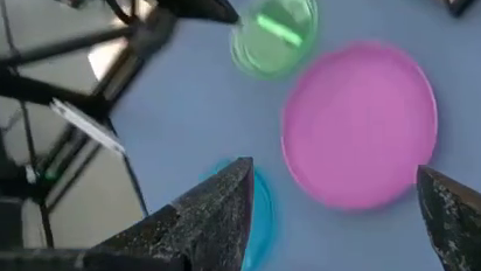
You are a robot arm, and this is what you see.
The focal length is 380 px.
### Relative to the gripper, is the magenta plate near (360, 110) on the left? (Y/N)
N.

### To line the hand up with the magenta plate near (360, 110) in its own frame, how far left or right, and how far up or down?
7.0 cm to the right / 11.0 cm down.

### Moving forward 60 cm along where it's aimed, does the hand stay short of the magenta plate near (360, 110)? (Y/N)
N.

